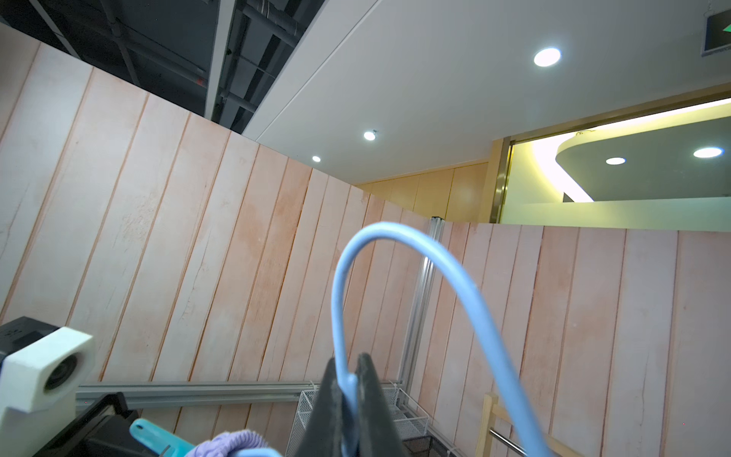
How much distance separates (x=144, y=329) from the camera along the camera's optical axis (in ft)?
1.56

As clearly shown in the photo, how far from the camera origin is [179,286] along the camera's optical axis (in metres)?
0.50

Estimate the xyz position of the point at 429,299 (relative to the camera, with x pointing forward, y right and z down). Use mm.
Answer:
(818, 251, 223)

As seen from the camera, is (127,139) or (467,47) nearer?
(127,139)

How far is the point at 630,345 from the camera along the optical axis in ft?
1.52

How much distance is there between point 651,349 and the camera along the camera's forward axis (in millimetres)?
443

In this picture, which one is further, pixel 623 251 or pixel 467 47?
pixel 467 47

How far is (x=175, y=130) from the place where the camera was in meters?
0.49

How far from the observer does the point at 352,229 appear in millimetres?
713

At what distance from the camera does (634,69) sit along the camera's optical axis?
4.560 feet

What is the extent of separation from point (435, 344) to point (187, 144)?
799mm

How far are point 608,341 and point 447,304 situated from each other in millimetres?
349

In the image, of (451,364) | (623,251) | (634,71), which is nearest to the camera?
(623,251)

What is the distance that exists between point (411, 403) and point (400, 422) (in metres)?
0.12

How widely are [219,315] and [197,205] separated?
21.8 centimetres

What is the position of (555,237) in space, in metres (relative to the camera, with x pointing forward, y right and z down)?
(0.602, 0.484, 0.028)

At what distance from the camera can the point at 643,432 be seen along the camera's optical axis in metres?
0.43
